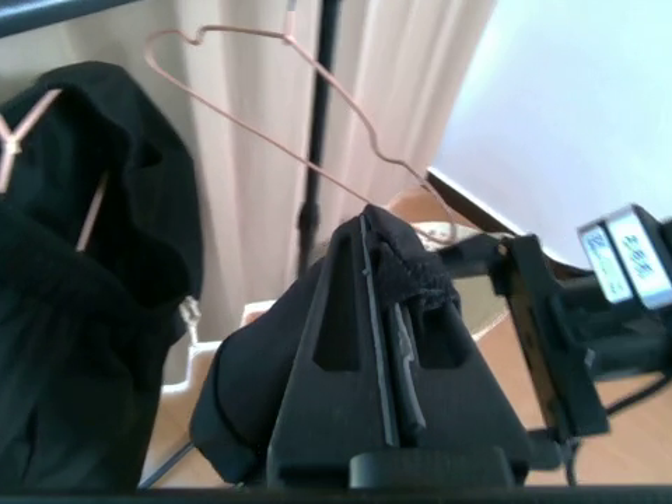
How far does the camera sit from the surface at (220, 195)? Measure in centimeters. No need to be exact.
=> Approx. 85 cm.
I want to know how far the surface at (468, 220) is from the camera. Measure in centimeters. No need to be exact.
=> Approx. 174 cm.
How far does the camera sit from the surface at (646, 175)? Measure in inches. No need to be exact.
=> Approx. 48 in.
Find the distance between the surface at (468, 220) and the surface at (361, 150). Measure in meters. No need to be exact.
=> Approx. 0.73 m.
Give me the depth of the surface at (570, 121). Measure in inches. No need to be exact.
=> Approx. 50 in.
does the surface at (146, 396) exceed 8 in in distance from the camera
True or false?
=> True.
